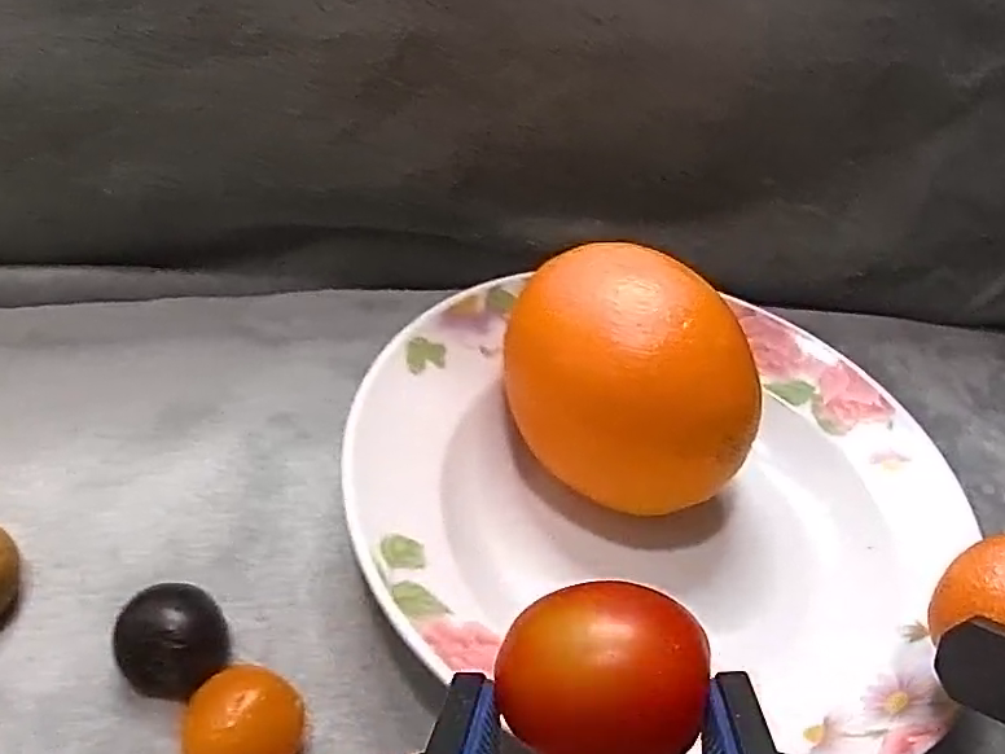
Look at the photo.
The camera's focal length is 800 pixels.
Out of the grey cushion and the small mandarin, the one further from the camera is the grey cushion.
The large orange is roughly 2.6 inches across.
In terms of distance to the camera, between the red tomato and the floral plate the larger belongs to the floral plate.
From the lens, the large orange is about 7.4 inches away.
